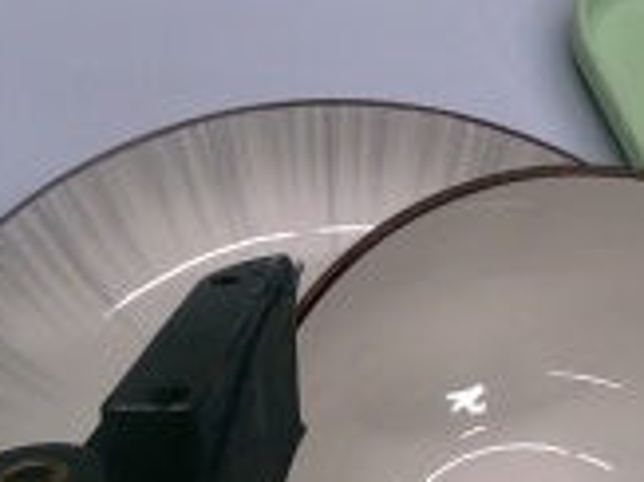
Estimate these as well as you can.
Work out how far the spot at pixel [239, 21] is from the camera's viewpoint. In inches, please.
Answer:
~9.2in.
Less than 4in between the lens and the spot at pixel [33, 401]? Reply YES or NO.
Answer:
NO.
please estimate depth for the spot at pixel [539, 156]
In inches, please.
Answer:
~7.4in.
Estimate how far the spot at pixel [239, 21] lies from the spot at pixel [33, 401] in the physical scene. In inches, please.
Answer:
~4.5in.
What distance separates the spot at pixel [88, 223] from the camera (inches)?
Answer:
~6.9in.
